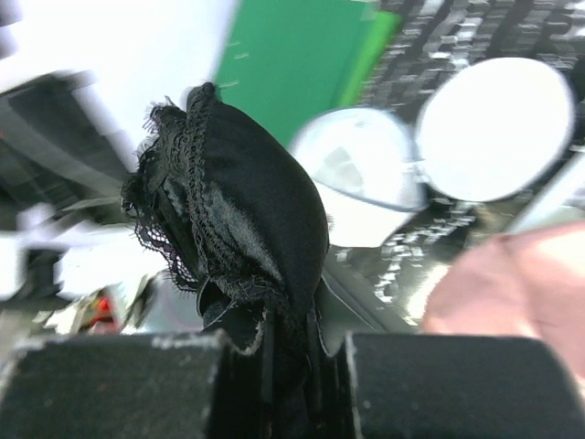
Query: Which one is less deep in the scene, the point at (292,47) or the bra at (247,201)? Answer in a sentence.
Result: The bra at (247,201) is in front.
Query: what is distance of the point at (311,114) to the camera
Tell me briefly.
Result: Estimated at 58.2 cm.
Query: need distance the point at (324,57) to the bra at (247,201)
Tell me briefly.
Result: Around 53.6 cm.
Query: For this image, is the camera closer to the point at (29,140) or not, when compared with the point at (355,155)? Write 1 for yes and 0 for no.
Result: 1
Query: Does the point at (240,66) appear closer to the camera than the point at (429,172) in this picture? Write 1 for yes and 0 for no.
Result: 0
Query: Find the distance between the point at (324,57) and the camera. Answer in a sentence.
Result: It's roughly 57.0 cm from the lens.
